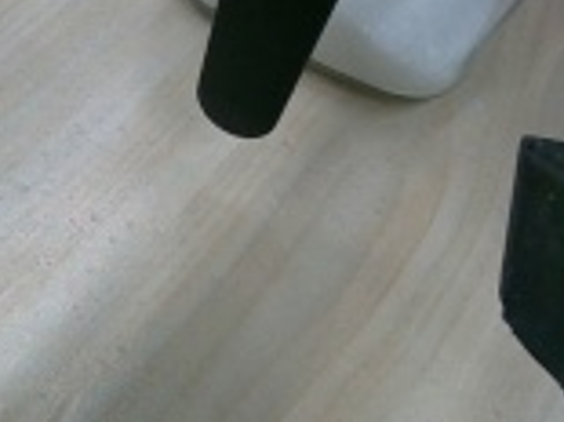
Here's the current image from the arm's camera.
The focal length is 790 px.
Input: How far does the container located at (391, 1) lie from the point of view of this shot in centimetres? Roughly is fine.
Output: 15cm.
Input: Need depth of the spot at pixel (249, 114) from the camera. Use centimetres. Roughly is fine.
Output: 14cm.
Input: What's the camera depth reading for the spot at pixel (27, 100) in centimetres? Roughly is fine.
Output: 15cm.
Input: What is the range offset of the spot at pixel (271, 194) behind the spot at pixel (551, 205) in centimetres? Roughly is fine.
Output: 6cm.
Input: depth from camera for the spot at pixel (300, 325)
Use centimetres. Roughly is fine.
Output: 15cm.
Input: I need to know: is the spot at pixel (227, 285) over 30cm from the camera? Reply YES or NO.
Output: NO.
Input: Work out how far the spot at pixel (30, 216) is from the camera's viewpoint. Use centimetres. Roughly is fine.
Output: 14cm.
